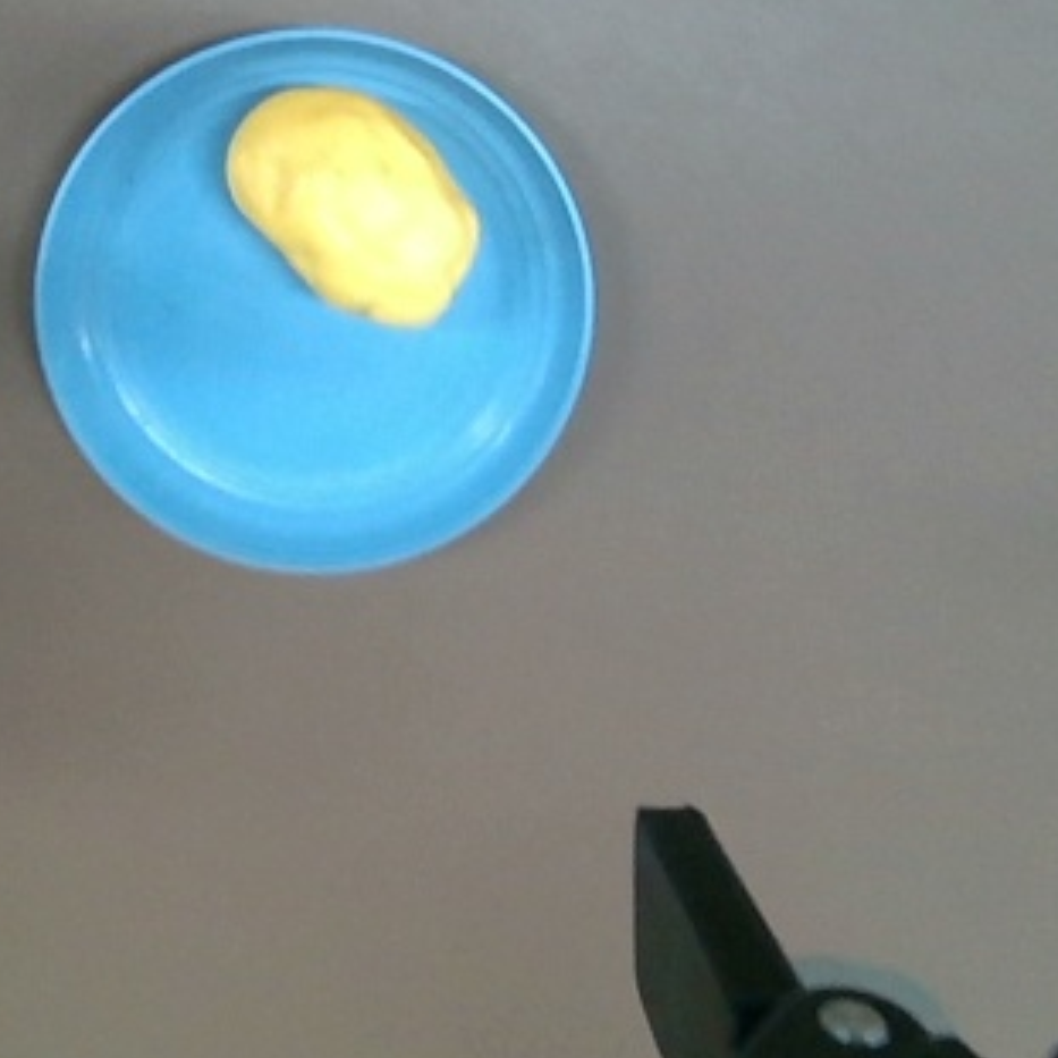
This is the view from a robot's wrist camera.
<question>Using depth, how far is the potato located at 348,205 from the plate located at 294,437? Tell me briefly.</question>
<answer>About 10.6 cm apart.</answer>
<question>For my lab report, what is the width of the potato located at 348,205? Tell me briefly.</question>
<answer>Around 5.8 cm across.</answer>
<question>What is the depth value of the potato located at 348,205? Tell me briefly.</question>
<answer>I'd estimate 41.9 cm.</answer>
<question>Guess the length of the potato located at 348,205. Tell me briefly.</question>
<answer>About 9.0 cm.</answer>
<question>Checking: how far is the plate located at 294,437 from my camera right now? Tell me briefly.</question>
<answer>The plate located at 294,437 sits about 48.9 cm away.</answer>
